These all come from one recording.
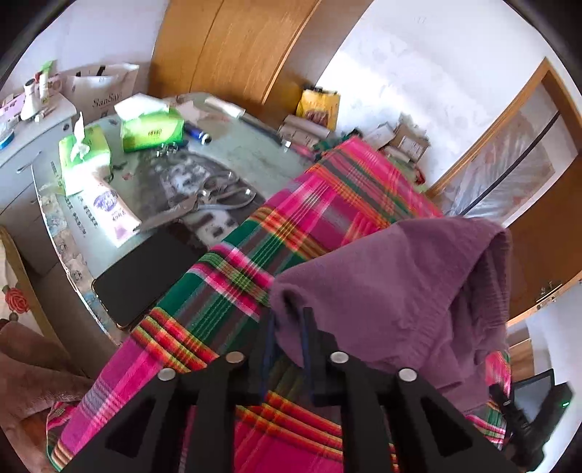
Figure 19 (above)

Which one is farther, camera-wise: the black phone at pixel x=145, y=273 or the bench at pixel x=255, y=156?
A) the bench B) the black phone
A

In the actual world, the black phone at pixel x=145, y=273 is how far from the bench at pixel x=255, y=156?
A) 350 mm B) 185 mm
A

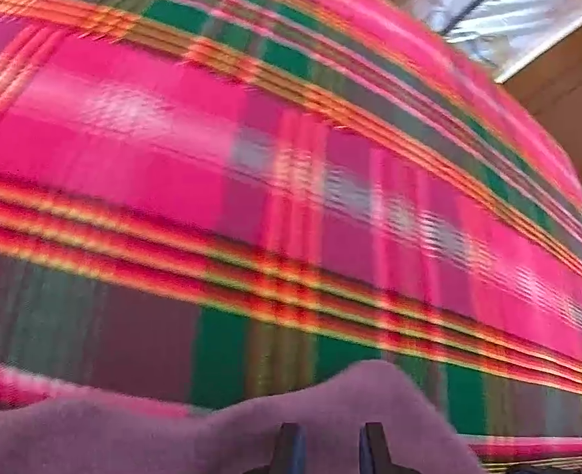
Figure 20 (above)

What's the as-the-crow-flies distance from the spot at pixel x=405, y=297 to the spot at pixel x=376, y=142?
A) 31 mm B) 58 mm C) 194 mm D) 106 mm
D

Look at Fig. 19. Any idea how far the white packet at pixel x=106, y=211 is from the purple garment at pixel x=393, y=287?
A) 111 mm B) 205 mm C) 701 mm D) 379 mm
D

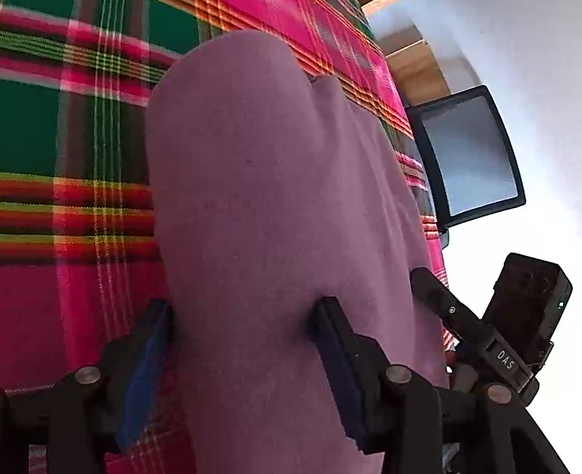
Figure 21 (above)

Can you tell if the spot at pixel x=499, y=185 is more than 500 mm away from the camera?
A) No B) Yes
B

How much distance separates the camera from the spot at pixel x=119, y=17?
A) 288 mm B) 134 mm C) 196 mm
B

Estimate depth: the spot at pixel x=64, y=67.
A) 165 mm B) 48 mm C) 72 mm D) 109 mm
D

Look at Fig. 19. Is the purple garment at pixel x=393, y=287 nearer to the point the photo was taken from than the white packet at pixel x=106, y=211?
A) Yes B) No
A

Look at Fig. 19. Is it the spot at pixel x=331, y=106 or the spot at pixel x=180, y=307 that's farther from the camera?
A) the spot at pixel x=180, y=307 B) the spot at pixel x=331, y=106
B

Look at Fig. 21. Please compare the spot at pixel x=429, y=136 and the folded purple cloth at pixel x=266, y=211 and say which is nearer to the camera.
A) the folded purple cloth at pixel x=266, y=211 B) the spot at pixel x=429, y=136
A

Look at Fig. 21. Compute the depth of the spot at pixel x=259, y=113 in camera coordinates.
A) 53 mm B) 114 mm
B

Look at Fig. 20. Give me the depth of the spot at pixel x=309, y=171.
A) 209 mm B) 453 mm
A

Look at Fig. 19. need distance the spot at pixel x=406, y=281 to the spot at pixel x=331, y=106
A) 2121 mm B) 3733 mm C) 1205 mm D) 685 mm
C

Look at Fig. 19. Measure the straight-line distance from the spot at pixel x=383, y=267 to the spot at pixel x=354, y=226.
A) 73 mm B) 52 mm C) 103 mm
C

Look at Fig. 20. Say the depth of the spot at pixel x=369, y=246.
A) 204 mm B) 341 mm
A

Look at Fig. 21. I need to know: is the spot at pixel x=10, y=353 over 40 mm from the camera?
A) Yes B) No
A

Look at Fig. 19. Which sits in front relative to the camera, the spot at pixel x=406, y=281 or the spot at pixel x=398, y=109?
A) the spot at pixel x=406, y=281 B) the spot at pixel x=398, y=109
A

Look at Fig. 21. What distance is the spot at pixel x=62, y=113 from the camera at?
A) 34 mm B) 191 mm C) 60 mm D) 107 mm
D

